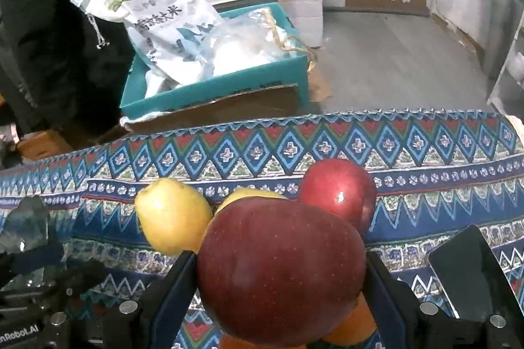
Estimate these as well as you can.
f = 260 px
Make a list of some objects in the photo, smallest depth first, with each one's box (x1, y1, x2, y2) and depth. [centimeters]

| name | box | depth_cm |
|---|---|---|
| orange fruit | [322, 293, 377, 346] | 16.0 |
| yellow lemon | [135, 178, 212, 255] | 18.6 |
| yellow lemon | [215, 187, 286, 215] | 21.2 |
| teal storage box | [120, 2, 309, 119] | 41.7 |

